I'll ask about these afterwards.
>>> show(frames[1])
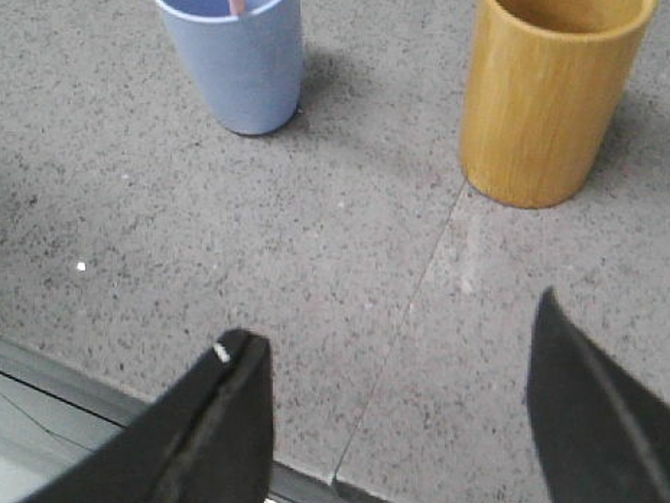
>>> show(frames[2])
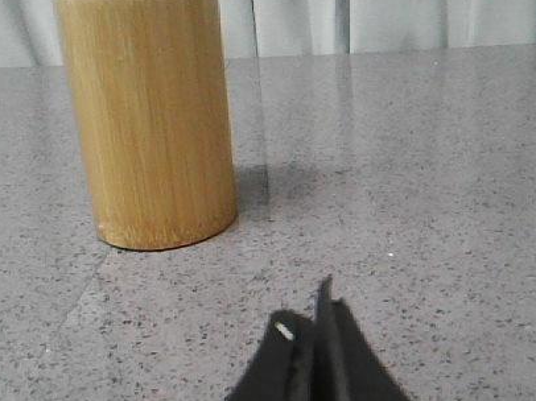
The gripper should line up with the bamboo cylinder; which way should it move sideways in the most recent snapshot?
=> left
